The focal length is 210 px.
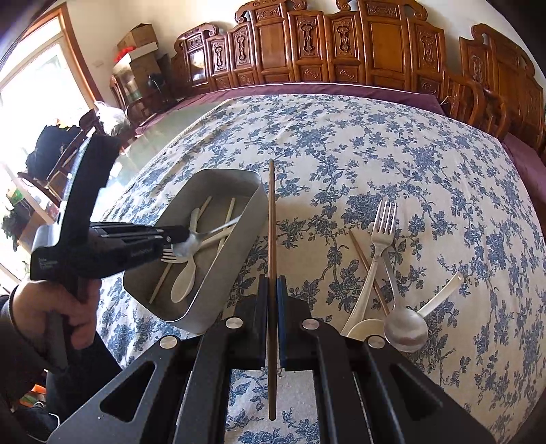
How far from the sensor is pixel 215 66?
1.211 metres

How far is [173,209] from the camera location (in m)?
0.274

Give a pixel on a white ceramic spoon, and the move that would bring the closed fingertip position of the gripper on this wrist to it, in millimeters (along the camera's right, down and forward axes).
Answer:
(364, 328), offset (82, 51, 31)

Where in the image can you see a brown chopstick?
[272, 218]

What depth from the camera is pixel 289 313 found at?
0.283 feet

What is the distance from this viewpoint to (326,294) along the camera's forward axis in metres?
0.206

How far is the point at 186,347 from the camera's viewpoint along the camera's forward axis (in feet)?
0.223

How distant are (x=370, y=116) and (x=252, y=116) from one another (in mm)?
311

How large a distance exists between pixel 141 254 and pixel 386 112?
0.578 m

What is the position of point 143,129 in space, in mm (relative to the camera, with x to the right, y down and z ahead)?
(-964, -758, 1231)

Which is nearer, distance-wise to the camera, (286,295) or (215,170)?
(286,295)

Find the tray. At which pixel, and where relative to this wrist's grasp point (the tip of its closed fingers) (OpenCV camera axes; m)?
(238, 252), offset (-0.038, -0.012, 0.101)

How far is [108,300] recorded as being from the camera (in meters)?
0.254

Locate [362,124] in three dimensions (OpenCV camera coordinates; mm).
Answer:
(202, -234, 392)

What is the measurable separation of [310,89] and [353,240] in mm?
986

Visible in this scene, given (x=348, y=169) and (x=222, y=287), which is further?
(x=348, y=169)

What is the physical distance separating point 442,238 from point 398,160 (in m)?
0.166

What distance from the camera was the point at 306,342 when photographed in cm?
7.2

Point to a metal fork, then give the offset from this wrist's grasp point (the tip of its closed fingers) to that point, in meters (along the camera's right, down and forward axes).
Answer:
(383, 229), offset (0.135, -0.038, 0.102)

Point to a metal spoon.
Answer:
[406, 330]

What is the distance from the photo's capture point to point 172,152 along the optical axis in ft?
1.645

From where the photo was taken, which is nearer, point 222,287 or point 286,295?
point 286,295
